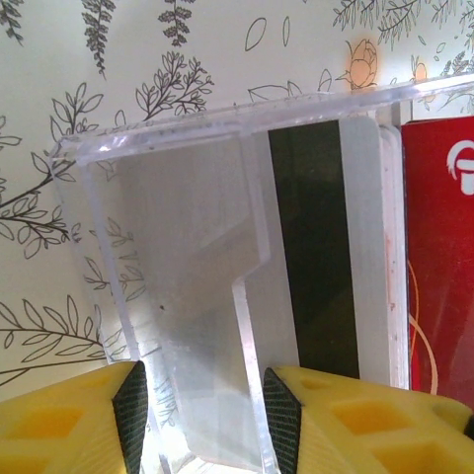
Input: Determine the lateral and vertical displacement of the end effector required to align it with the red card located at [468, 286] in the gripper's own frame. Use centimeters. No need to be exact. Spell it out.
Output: five centimetres to the right, three centimetres up
